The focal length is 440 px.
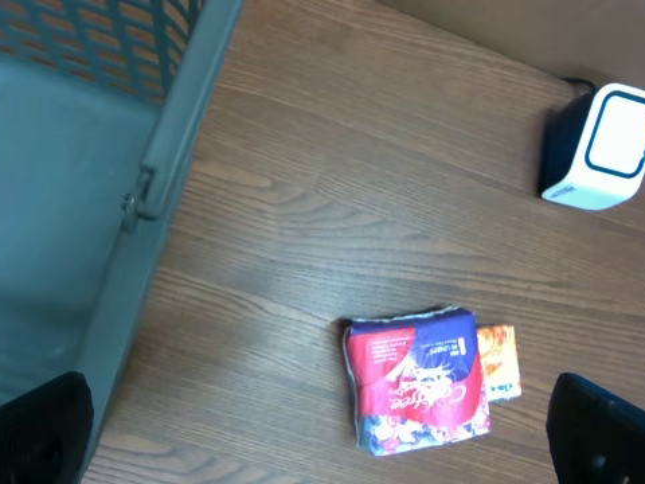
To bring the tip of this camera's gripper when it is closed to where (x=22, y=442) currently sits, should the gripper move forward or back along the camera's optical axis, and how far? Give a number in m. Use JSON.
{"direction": "back", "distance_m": 0.024}

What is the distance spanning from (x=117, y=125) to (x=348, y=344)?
1.063 ft

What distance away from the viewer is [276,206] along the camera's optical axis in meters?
0.471

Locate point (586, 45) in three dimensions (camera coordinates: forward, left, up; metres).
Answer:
(0.508, -0.306, 0.229)

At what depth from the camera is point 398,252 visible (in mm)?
492

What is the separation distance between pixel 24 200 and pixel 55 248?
2.18 inches

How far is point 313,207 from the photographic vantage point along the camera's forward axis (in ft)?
1.572

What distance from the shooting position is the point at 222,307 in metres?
0.446

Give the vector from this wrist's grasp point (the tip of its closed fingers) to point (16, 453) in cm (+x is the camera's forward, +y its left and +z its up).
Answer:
(-2.5, 4.7, -0.1)

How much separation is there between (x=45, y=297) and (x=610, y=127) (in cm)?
60.8

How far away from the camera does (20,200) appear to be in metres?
0.417

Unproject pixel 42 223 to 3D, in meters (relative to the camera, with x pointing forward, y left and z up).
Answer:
(0.418, 0.274, 0.018)

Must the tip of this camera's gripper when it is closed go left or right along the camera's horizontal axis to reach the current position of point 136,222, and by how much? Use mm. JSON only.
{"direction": "left", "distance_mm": 90}

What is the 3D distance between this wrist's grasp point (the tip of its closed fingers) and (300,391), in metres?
0.376

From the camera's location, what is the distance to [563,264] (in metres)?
0.531

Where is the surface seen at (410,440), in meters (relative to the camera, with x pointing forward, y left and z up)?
(0.408, -0.082, -0.186)

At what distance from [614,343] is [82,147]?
0.644 m

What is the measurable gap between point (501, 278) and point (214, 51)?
16.53 inches

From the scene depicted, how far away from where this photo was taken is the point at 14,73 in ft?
1.402

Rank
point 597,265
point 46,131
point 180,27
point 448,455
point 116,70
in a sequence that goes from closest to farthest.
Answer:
point 180,27, point 116,70, point 46,131, point 448,455, point 597,265

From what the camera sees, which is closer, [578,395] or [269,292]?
[578,395]

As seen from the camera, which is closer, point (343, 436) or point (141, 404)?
point (141, 404)

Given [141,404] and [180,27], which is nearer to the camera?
[180,27]

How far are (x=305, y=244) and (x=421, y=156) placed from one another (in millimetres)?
173

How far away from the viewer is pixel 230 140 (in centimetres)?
47.0

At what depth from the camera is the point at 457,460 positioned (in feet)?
1.555

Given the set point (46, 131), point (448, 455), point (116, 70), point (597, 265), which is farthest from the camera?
point (597, 265)
